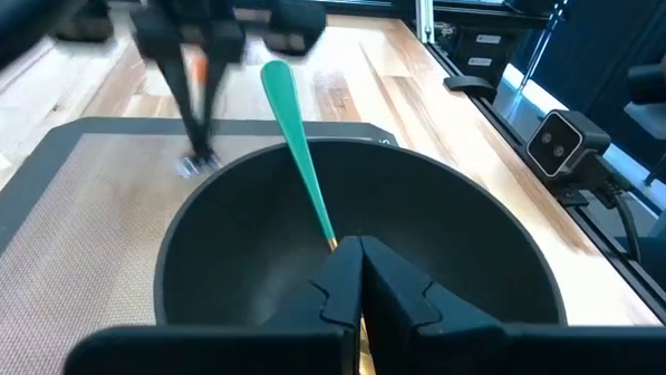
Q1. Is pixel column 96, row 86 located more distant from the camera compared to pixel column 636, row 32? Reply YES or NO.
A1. NO

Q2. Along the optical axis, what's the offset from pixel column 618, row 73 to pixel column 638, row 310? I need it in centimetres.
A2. Around -156.3 cm

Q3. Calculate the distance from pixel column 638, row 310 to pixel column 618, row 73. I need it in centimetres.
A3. Around 208.0 cm

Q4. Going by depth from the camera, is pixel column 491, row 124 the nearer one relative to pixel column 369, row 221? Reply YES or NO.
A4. NO

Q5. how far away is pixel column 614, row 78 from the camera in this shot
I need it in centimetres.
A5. Around 181.8 cm

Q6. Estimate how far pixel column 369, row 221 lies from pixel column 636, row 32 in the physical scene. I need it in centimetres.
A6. Around 218.0 cm

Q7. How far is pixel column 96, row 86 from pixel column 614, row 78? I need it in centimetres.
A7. Around 224.3 cm

